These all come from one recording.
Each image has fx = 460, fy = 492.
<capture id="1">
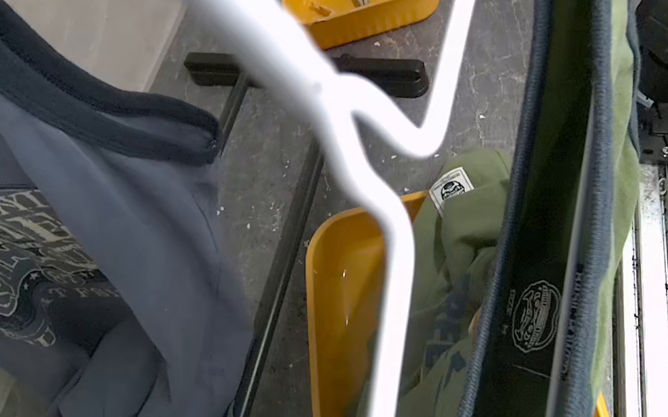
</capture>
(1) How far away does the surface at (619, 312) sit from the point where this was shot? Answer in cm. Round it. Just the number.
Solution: 45
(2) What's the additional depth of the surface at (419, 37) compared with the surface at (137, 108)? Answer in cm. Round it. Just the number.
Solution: 40
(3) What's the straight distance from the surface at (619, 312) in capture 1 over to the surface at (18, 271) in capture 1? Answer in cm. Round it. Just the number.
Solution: 57
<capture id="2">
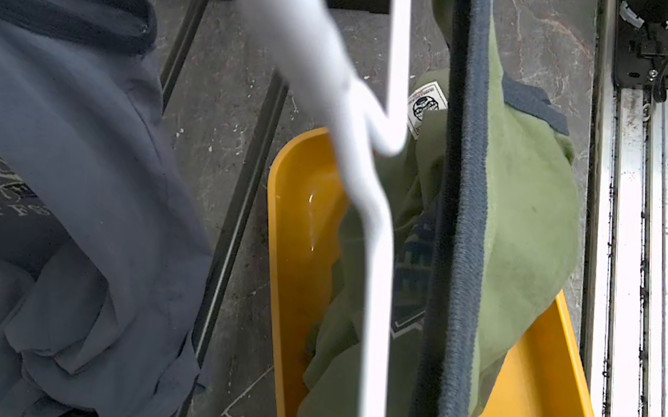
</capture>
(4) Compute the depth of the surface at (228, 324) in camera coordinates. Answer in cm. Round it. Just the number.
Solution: 50
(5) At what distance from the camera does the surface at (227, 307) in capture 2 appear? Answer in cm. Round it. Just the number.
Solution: 51
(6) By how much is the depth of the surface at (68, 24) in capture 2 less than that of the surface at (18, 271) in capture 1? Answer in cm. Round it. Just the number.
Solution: 17
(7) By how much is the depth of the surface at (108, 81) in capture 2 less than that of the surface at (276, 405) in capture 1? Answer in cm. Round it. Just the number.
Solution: 23
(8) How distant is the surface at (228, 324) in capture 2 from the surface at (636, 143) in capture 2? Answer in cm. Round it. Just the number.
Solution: 47
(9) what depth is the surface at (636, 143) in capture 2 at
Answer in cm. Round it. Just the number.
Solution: 45
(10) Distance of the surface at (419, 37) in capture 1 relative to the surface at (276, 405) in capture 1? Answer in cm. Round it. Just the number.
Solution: 51
